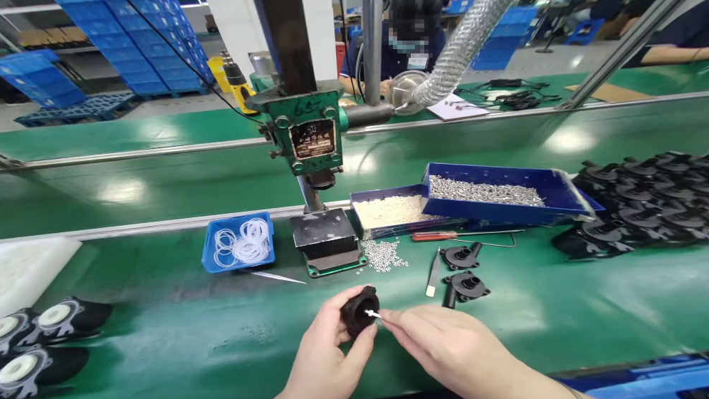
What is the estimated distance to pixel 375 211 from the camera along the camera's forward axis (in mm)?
500

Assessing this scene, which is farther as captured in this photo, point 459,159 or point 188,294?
point 459,159

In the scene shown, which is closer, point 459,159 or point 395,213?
point 395,213

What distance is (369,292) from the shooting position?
258mm

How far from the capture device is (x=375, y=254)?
16.81 inches

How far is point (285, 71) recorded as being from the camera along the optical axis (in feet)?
0.49

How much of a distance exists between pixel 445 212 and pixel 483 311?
21.4 centimetres

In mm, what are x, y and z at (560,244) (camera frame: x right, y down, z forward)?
(381, 114, 442)

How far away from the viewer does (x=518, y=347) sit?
31.8 cm

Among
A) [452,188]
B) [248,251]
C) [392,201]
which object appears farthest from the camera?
[392,201]

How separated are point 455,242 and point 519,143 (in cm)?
84.6

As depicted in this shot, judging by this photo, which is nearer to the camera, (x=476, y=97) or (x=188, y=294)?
(x=188, y=294)

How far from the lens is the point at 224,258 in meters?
0.41

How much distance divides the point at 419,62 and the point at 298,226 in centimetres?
119.3

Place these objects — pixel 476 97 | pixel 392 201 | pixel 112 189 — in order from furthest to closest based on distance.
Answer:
pixel 476 97
pixel 112 189
pixel 392 201

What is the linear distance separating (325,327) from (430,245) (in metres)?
0.30

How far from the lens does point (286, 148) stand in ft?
0.64

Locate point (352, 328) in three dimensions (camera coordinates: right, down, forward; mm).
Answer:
(-2, 184, 230)

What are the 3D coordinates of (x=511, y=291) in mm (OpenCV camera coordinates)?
(253, 198, 370)

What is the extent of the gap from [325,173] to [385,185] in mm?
770

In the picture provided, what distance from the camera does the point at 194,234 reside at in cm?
47.2

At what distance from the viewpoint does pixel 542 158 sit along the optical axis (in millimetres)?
1204

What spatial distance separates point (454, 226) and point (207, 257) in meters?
0.49
